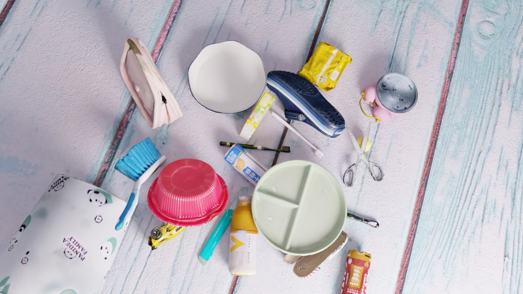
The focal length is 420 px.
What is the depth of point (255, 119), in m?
1.025
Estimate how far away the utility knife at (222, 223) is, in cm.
103.7
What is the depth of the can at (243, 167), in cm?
105.6
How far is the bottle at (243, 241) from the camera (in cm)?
100.9
